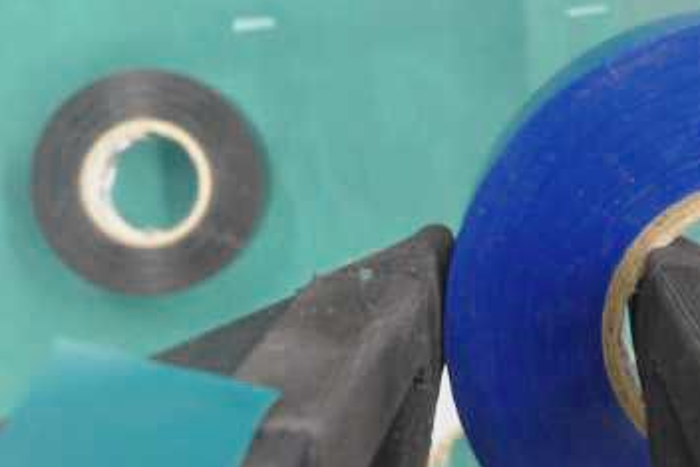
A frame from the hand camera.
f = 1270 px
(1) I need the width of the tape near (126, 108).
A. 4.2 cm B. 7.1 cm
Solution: B
